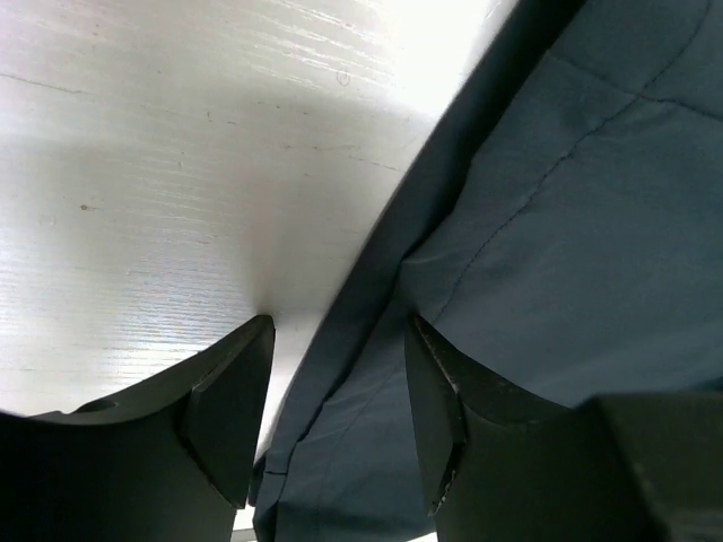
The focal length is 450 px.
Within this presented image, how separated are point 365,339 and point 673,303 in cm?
13.0

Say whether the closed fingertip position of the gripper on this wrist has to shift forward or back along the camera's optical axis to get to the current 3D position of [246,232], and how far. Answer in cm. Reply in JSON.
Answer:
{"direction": "back", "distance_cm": 3.0}

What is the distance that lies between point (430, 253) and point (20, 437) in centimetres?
10.9

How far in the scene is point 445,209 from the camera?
125 millimetres

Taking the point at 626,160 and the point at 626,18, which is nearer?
the point at 626,18

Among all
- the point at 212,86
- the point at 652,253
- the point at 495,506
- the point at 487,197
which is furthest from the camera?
the point at 652,253

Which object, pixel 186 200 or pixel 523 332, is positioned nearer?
pixel 186 200

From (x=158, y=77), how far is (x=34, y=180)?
0.038m

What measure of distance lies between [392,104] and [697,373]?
237 mm

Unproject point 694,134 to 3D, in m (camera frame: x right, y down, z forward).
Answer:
(0.095, -0.039, 0.123)

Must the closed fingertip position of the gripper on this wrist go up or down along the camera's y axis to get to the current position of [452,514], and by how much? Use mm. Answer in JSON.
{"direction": "down", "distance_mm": 24}

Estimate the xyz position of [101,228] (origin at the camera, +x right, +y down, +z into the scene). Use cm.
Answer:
(-6.2, -1.2, 10.9)

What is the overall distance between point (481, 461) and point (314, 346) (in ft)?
0.347

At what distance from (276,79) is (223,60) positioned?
11 millimetres

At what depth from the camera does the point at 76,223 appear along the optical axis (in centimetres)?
10.7

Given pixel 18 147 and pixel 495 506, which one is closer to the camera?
pixel 495 506

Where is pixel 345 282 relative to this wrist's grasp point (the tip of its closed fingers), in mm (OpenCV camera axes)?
(3, -14, -8)

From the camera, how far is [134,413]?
0.067 m

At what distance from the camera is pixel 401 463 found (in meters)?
0.230

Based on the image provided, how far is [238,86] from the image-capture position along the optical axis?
90mm

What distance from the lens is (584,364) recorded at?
0.200 meters

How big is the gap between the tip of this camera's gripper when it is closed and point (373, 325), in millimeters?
14

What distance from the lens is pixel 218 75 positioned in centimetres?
8.8

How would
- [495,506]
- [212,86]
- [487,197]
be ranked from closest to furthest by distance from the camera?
[495,506] → [212,86] → [487,197]

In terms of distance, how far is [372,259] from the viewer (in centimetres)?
13.5

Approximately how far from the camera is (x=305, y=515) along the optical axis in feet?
0.776

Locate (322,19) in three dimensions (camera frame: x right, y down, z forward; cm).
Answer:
(-0.6, -4.9, 8.4)
